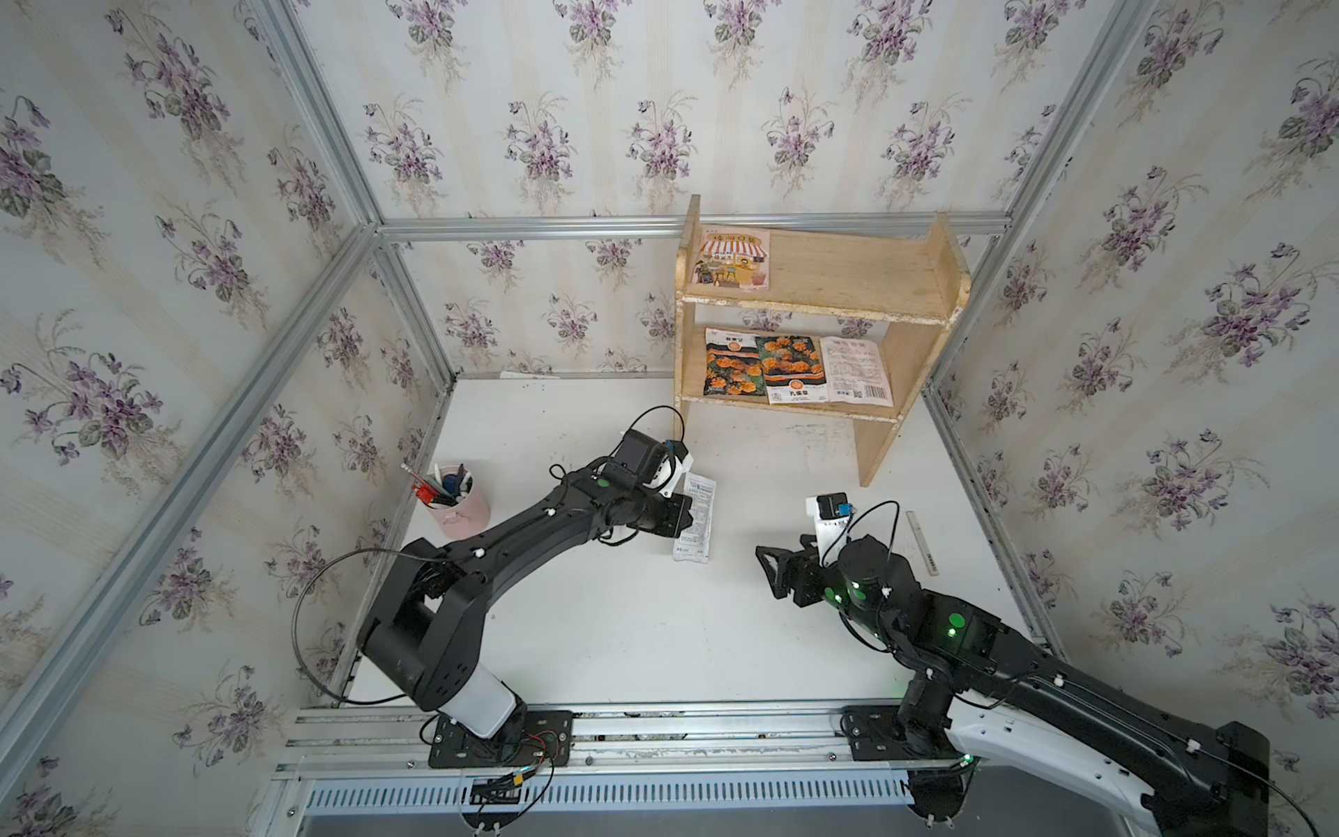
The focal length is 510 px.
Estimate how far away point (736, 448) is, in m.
1.10
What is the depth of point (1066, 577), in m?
0.89
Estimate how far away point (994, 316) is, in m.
1.05
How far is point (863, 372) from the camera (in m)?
0.93
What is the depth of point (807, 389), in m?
0.91
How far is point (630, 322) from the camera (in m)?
1.16
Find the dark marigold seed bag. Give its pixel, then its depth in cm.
(734, 365), 94.2 cm
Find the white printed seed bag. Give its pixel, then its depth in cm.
(854, 371), 93.2 cm
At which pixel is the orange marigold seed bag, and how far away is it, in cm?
(794, 372), 94.0 cm
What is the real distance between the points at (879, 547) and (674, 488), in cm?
31.3
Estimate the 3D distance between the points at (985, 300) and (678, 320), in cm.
72.9
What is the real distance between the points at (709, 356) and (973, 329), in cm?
63.5
